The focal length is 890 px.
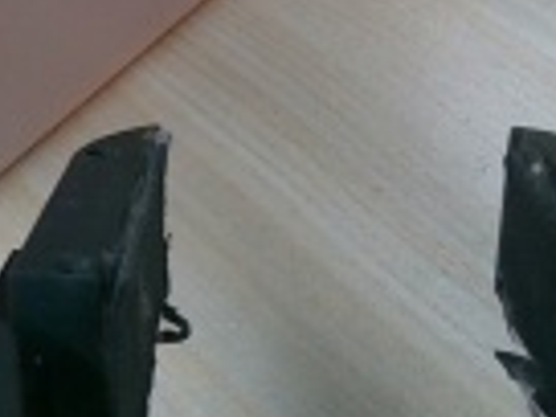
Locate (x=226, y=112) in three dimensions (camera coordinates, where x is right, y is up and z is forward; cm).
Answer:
(-1.0, 1.8, 16.4)

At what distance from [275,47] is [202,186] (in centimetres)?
3.2

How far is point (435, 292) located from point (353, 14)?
0.057m

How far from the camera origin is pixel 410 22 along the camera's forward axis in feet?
0.550

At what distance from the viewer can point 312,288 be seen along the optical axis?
148 mm

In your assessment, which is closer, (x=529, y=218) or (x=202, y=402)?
(x=529, y=218)

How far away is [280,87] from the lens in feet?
0.540

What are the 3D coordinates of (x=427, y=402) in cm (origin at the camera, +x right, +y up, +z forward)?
(2.3, -2.9, 13.9)

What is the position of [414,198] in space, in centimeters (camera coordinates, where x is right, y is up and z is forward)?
(2.3, 0.2, 15.2)

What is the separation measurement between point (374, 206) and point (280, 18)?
0.044 metres

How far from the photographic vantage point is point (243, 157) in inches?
6.28

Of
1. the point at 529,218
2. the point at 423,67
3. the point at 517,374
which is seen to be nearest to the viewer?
the point at 529,218

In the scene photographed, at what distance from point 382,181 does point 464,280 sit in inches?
0.86

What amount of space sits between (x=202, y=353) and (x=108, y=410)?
7.1cm

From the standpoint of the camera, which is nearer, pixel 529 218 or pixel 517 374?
pixel 529 218

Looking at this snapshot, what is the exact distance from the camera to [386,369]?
14.1 cm

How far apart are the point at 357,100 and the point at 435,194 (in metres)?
0.023

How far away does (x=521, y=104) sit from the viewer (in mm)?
158

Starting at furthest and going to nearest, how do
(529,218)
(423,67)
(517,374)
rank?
(423,67)
(517,374)
(529,218)

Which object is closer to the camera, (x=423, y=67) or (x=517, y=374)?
(x=517, y=374)

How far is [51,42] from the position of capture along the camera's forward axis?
14.7 cm

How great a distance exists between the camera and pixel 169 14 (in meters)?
0.166

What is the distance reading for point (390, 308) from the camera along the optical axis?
0.476 ft
